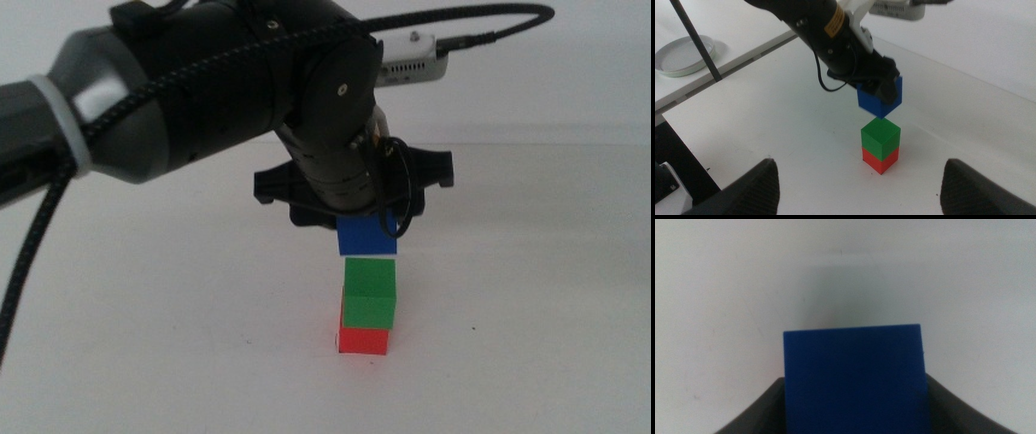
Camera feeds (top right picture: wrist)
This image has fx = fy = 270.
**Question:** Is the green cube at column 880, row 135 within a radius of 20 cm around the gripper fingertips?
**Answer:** Nope.

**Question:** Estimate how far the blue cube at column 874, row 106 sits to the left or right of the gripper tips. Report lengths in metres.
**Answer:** 0.036 m to the right.

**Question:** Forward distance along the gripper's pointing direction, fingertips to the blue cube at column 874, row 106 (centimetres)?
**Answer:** The blue cube at column 874, row 106: 27.0 cm.

